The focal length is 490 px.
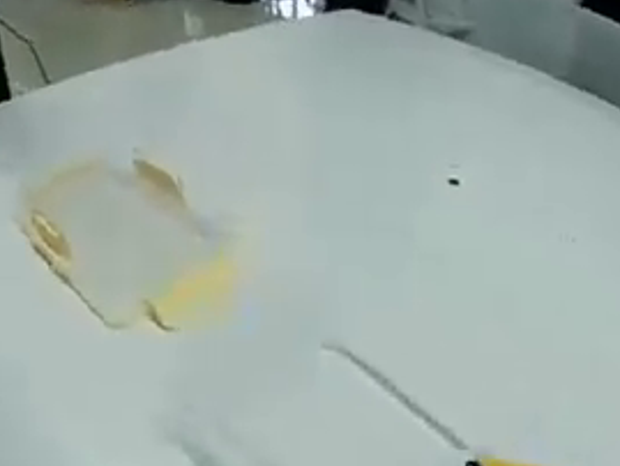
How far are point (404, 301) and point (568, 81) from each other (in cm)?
81.1

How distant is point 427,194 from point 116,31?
12.572 ft

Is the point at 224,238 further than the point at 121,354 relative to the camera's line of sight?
Yes

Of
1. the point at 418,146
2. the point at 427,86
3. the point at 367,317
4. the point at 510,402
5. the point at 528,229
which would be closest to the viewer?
the point at 510,402

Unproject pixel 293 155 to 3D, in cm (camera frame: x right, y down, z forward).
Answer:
(-1.4, -7.3, 45.8)

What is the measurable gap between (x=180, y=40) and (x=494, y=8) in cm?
292.5

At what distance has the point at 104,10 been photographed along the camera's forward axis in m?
4.075

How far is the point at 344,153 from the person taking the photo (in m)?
0.477

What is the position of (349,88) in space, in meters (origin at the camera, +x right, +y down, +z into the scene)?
(0.058, -0.188, 0.625)

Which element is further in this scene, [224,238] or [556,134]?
[556,134]

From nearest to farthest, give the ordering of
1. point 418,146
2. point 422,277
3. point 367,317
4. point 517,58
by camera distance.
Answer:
point 367,317, point 422,277, point 418,146, point 517,58

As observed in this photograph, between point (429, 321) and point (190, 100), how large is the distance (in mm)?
388

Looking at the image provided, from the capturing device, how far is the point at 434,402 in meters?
0.260

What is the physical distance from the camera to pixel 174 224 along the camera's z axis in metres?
0.353

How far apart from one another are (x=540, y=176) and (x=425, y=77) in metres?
0.286

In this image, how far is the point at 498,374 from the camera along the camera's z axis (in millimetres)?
280

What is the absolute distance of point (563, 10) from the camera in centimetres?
82.4

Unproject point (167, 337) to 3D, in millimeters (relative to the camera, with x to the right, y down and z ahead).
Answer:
(-82, 62, 270)

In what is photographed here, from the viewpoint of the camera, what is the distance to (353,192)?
0.420 m

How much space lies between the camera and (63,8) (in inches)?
167.62

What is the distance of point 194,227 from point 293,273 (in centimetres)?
8.5

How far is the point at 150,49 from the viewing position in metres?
3.117

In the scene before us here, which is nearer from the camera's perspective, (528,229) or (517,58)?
(528,229)
